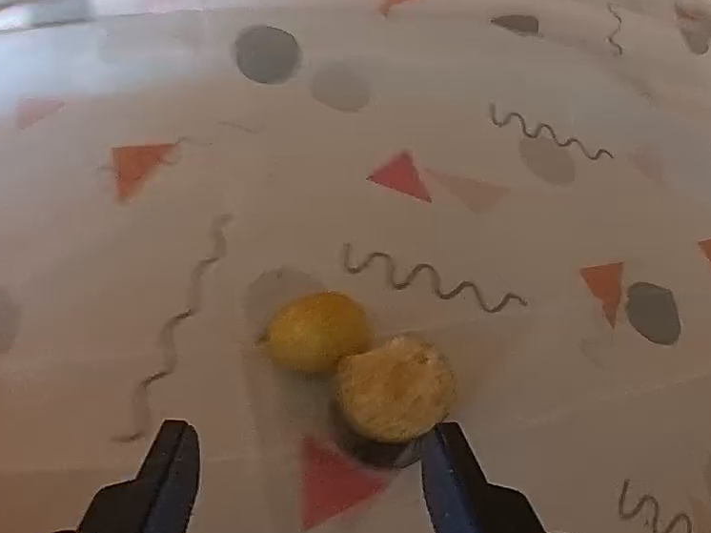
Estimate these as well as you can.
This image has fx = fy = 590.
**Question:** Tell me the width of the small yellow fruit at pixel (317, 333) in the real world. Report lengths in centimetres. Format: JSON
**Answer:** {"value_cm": 3.0}

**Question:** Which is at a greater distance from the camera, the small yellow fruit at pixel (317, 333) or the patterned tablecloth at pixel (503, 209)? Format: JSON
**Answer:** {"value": "patterned tablecloth"}

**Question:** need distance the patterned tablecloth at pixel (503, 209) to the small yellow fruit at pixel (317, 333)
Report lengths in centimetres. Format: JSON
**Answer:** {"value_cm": 11.1}

